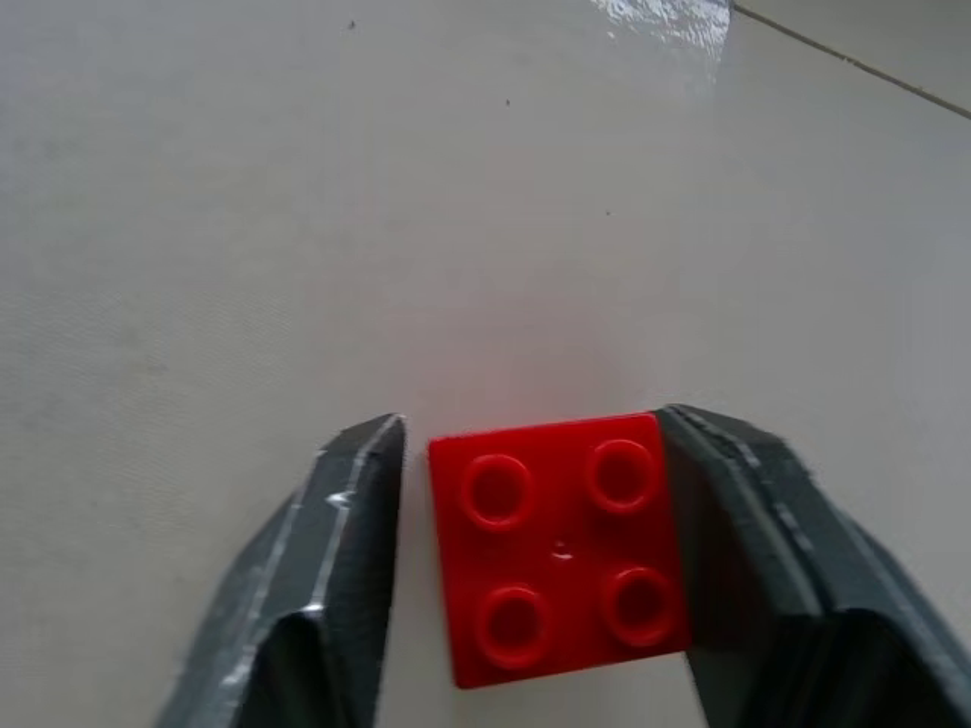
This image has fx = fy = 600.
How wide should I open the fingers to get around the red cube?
3.3 centimetres wide.
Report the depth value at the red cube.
It's roughly 8.6 centimetres from the lens.
